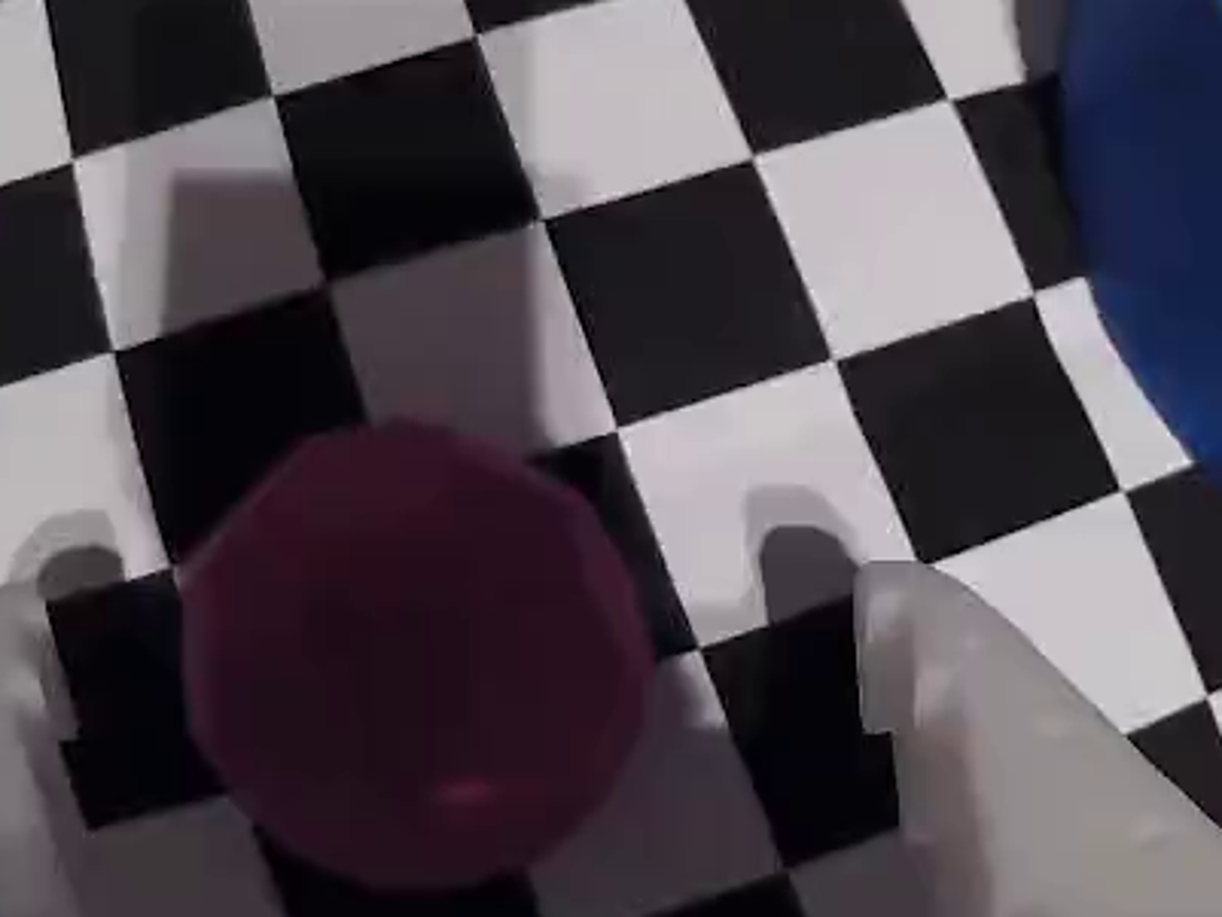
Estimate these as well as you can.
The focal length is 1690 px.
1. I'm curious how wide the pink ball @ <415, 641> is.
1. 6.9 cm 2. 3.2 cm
2
